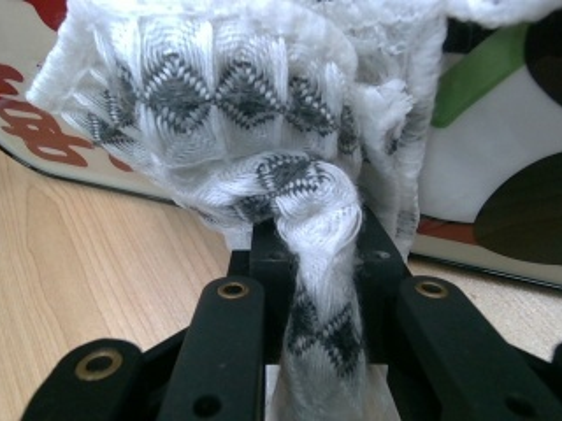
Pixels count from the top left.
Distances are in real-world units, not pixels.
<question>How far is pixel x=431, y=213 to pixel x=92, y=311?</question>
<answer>14 cm</answer>
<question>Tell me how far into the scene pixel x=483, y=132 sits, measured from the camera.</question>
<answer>8 cm</answer>
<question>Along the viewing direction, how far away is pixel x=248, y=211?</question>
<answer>9 cm</answer>
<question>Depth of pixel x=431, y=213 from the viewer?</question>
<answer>9 cm</answer>
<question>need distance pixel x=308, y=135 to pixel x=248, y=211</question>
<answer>2 cm</answer>
